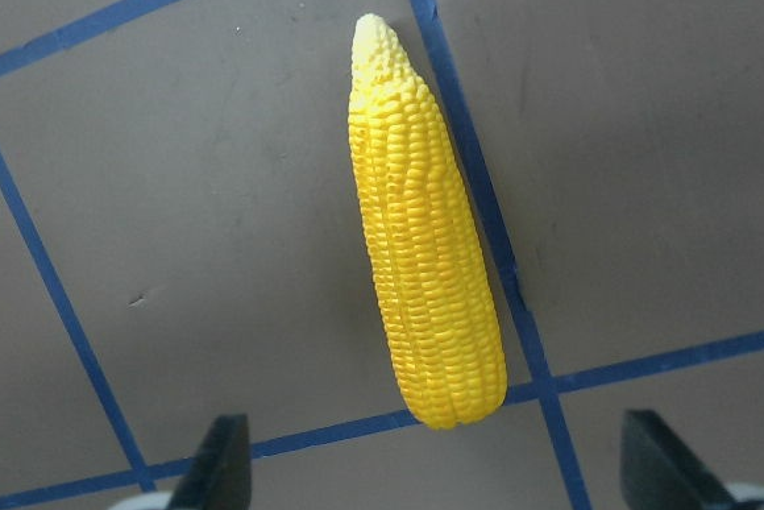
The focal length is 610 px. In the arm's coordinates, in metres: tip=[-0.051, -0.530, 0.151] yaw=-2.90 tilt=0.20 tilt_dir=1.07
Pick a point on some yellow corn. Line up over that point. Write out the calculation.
Yellow corn: pixel (430, 281)
Going straight down, the gripper lands at: (443, 287)
Offset right in the image ~ -0.006 m
Offset up in the image ~ 0.004 m
Image right, in the arm's axes = (cos(yaw), sin(yaw)) = (cos(-2.90), sin(-2.90)) = (-0.971, -0.239)
Image up, in the arm's axes = (-sin(yaw), cos(yaw)) = (0.239, -0.971)
Move = offset right * image right + offset up * image up = -0.006 * (-0.971, -0.239) + 0.004 * (0.239, -0.971) = (0.007, -0.002) m
Target = tip + move = (-0.051, -0.530) + (0.007, -0.002) = (-0.044, -0.532) m
Length of the move = sqrt(0.007**2 + (-0.002)**2) = 0.007 m
Lined up before moving (within 0.02 m)? 0.007 < 0.02, so yes
